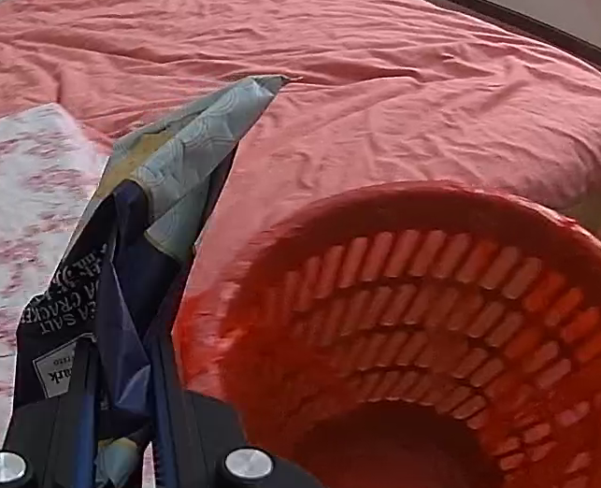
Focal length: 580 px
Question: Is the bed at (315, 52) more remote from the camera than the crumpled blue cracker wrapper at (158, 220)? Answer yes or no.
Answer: yes

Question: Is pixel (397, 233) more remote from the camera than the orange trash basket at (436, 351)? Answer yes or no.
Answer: no

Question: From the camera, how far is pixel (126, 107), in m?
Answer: 1.037 m

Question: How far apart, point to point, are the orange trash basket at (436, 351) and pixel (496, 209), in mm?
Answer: 141 mm

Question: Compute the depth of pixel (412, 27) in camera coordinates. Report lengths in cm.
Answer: 129.7 cm

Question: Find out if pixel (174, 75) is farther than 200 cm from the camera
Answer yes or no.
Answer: no

